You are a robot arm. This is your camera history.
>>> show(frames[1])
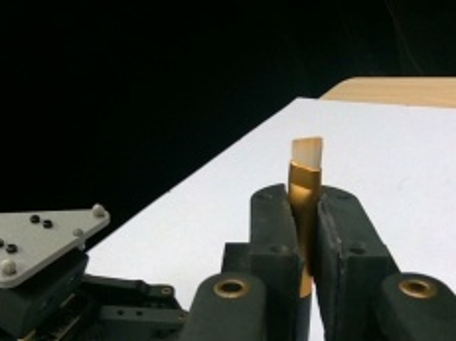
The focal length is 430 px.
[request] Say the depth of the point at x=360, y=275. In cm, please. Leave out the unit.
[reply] 7.5
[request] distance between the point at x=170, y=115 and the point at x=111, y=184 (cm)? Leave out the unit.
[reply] 27.5
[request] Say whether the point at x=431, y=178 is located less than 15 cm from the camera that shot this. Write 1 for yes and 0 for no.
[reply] 0
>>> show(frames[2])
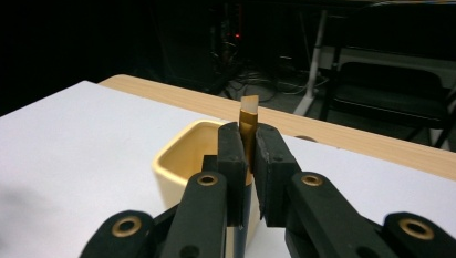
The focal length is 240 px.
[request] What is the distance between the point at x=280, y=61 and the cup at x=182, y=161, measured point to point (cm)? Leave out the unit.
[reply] 186.7
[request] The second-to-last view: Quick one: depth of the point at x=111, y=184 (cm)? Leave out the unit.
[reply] 125.0
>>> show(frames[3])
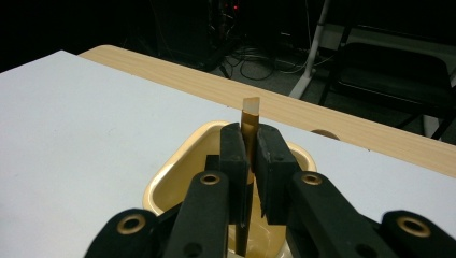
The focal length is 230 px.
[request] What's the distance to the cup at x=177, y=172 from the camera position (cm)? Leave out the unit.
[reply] 14.6
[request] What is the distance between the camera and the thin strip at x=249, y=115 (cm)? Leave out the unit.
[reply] 10.3
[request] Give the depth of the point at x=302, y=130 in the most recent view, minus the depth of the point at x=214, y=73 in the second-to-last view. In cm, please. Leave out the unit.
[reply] -140.3
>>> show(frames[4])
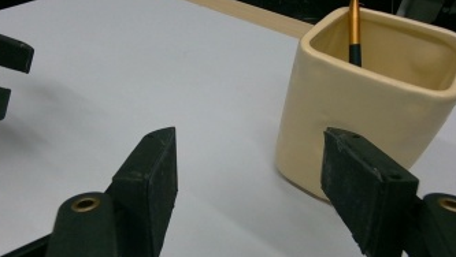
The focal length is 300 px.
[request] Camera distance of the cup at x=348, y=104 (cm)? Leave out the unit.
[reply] 15.5
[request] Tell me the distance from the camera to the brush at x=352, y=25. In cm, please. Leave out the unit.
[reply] 19.3
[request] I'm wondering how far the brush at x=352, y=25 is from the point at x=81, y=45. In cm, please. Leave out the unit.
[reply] 32.2
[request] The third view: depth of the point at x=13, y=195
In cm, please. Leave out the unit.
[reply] 24.5
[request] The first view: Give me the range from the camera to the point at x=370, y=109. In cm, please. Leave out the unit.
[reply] 51.7
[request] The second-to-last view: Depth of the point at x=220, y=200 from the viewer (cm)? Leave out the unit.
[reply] 6.1
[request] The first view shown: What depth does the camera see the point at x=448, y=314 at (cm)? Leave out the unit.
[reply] 6.1
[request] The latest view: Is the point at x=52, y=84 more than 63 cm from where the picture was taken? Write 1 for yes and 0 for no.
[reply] 0
